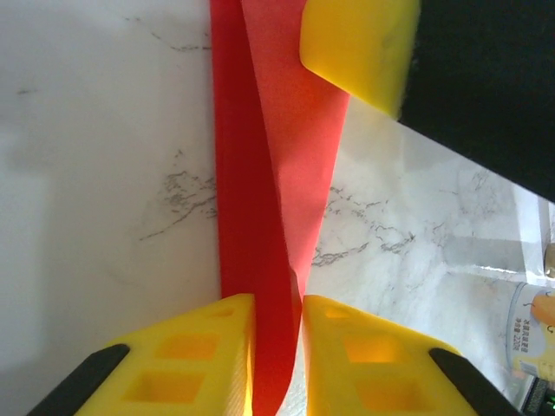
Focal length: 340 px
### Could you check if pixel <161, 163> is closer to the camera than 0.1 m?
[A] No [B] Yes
B

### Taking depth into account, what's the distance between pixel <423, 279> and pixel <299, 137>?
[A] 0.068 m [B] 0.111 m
B

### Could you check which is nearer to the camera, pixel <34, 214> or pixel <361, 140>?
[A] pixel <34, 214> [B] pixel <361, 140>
A

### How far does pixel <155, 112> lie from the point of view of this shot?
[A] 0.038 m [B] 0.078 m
B

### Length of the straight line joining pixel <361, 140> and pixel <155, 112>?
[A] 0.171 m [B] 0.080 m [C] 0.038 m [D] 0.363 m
B

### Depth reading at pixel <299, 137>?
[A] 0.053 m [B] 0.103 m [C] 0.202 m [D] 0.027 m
B

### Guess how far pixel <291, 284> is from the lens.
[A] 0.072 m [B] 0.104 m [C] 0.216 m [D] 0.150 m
B

